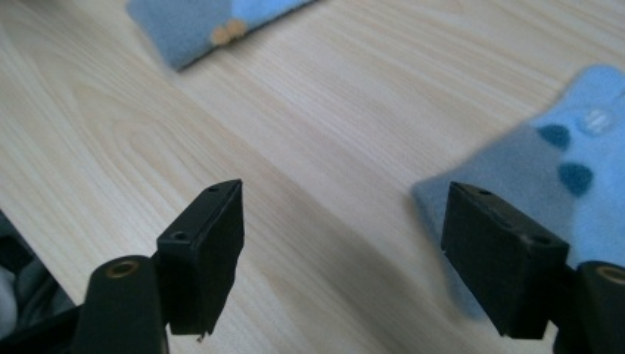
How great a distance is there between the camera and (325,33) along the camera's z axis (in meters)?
0.18

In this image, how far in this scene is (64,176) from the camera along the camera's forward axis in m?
0.17

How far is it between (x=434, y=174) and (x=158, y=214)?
0.433ft

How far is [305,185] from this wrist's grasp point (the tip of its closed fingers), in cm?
4.1

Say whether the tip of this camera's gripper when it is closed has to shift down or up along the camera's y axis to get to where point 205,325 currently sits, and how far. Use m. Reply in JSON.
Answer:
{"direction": "down", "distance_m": 0.026}

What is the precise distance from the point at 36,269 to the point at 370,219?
15.9 centimetres

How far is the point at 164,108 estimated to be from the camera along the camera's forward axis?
0.17 metres

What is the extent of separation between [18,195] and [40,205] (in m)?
0.02

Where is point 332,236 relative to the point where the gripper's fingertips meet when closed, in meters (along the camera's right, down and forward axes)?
(0.000, 0.020, 0.030)

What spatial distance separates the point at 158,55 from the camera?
186mm

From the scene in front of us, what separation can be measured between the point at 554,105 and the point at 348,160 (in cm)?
10.1

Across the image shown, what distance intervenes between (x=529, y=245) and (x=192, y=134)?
152 mm

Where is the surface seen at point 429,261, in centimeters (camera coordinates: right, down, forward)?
(5.0, 3.6, 13.5)

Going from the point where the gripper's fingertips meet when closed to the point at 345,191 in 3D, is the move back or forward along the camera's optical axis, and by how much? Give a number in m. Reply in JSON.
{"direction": "forward", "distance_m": 0.036}

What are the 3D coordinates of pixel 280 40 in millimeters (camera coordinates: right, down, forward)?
(-18, -77, 180)

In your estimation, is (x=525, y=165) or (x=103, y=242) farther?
(x=103, y=242)

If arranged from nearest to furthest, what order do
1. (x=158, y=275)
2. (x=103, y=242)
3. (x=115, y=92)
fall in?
(x=158, y=275), (x=103, y=242), (x=115, y=92)

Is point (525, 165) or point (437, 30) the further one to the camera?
point (437, 30)

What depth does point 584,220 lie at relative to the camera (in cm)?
12.1

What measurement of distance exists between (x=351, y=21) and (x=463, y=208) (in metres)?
0.13

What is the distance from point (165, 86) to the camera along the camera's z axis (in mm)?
178

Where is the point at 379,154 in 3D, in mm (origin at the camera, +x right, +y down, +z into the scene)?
(32, -11, 153)

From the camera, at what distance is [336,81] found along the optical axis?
0.17 meters

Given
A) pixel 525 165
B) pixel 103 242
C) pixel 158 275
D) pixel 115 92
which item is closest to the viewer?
pixel 158 275

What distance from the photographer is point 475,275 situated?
8.3 centimetres

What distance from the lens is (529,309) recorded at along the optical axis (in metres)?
0.07

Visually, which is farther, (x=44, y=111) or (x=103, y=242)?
(x=44, y=111)
